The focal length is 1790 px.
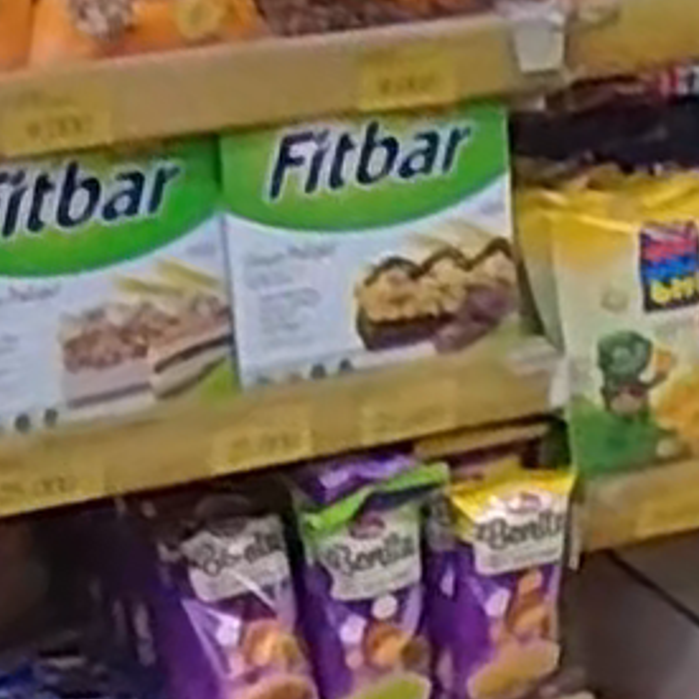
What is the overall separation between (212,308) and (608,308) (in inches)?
8.53

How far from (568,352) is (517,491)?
7.9 cm

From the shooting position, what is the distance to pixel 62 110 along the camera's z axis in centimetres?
83.6

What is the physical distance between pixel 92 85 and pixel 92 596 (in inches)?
19.16

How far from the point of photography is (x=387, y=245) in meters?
0.900

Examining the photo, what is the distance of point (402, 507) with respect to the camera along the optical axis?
3.066 feet

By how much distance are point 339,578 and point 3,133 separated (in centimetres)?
29.2

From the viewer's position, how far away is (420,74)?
89.0cm

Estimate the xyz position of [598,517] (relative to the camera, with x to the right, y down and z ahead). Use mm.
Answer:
(133, 90, 973)

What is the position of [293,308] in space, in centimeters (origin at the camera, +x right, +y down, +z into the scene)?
(-2.8, -2.0, 88.9)

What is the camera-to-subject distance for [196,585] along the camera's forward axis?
0.946 m

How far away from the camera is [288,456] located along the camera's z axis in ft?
2.949

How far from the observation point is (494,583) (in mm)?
939

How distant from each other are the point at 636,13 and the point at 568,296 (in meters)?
0.147

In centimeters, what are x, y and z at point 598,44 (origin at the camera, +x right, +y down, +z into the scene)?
(12.5, -15.4, 91.7)

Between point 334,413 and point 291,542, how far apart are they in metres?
0.090

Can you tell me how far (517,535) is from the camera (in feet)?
3.088

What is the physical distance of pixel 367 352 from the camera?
910 millimetres
